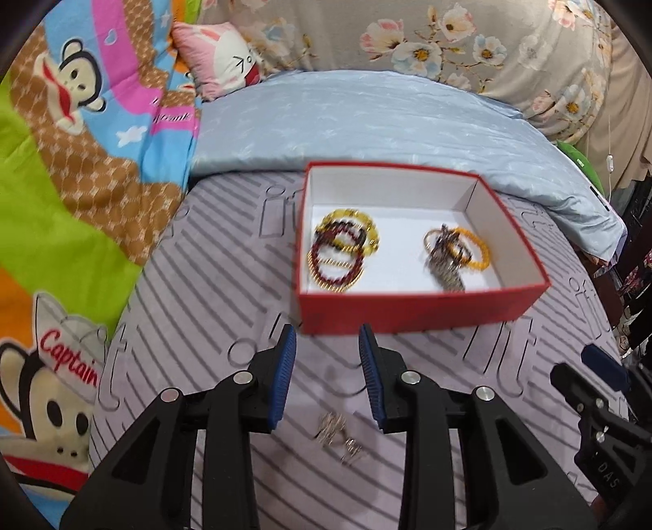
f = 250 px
distance from camera to the striped mat at (212, 284)? In centimetres, please. Leave out the unit. Answer: 23.9
i need the depth for the red box at (407, 313)
In centimetres, please. Leave out the unit. Answer: 17.7
quick check: point (414, 255) or point (379, 301) closer to cam? Answer: point (379, 301)
the depth at point (190, 198)? In centimetres, please. Leave out the unit. Answer: 34.0
Which is nearest the camera out of point (235, 109) and point (284, 359)? Answer: point (284, 359)
Along the viewing direction, how far away is point (195, 264)? In centimetres, please. Leave out the unit. Answer: 25.5
In this picture, how far from the camera is point (311, 376)? In centimetres, please. Leave out the unit. Answer: 18.7
